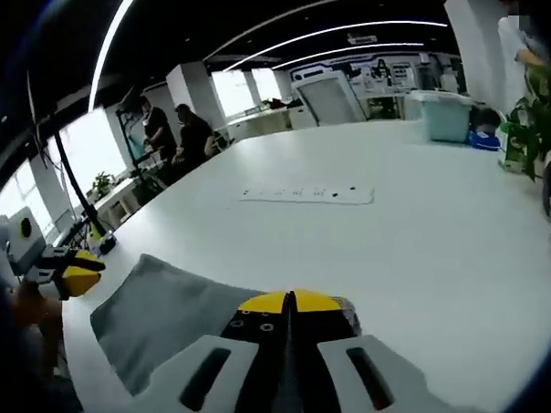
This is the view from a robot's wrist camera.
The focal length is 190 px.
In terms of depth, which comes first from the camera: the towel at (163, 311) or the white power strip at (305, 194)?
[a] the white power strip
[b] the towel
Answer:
[b]
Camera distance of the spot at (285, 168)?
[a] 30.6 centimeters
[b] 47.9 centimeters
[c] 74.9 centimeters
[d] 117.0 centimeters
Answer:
[b]
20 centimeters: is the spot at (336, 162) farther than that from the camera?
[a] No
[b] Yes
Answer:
[b]
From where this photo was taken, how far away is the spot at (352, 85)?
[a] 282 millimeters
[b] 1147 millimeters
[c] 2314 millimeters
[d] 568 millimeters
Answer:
[c]
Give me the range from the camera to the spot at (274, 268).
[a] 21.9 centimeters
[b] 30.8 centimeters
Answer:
[a]
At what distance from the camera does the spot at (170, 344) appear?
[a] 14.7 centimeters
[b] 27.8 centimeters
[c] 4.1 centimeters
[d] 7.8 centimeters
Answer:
[a]
